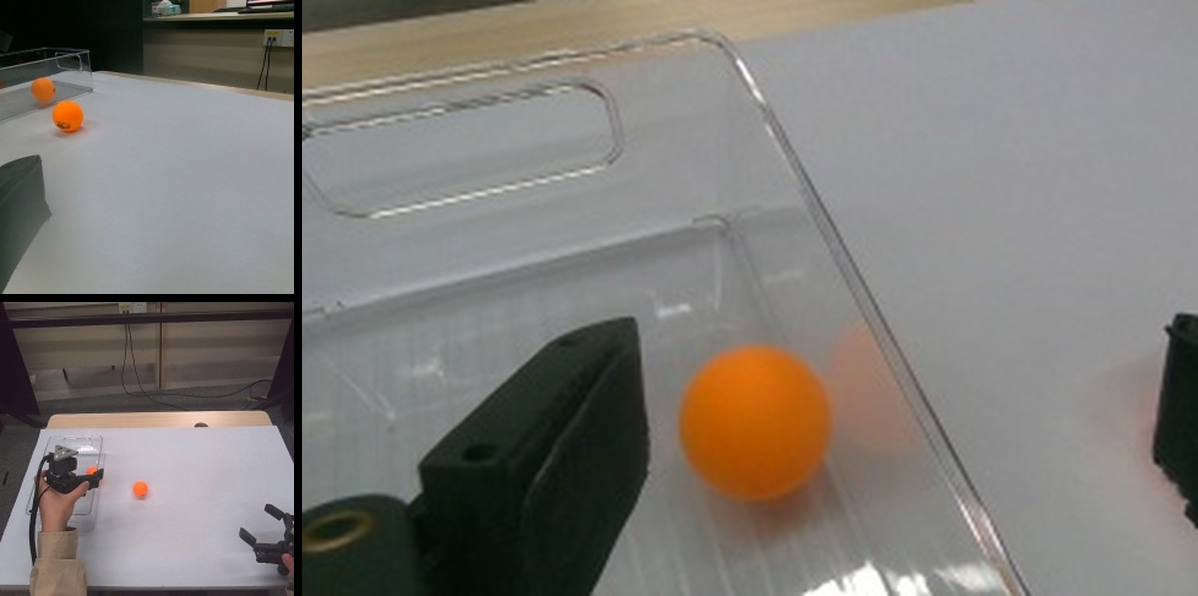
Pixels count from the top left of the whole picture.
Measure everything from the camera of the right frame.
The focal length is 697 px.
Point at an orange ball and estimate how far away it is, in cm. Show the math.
Pixel: (755, 421)
Opposite edges: (756, 347), (756, 501)
Size in the image = 501 − 347 = 154 px
True size ≈ 4.0 cm
Distance = focal length × true size ÷ size in the image = 697 × 4.0 ÷ 154 = 18.1 cm
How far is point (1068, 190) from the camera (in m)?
0.286
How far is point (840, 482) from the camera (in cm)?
20.6
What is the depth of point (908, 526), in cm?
19.9
